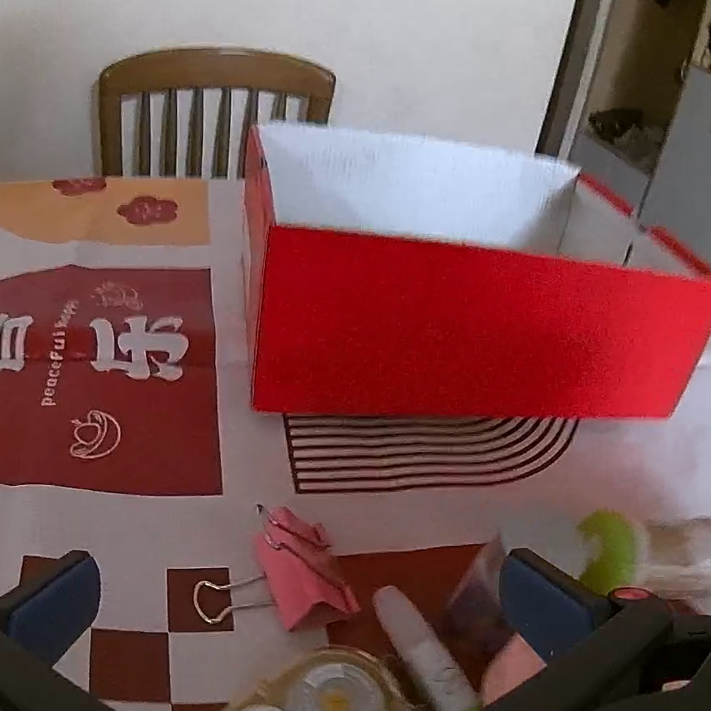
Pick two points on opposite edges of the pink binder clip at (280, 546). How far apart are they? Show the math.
Real size ≈ 4.6 cm
Edge pixels: (275, 607), (284, 506)
Size in pixels = sqrt((284 - 275)^2 + (607 - 506)^2) = 101 px
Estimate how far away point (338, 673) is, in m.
0.23
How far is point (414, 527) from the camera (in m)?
0.31
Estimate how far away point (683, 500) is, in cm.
34.5
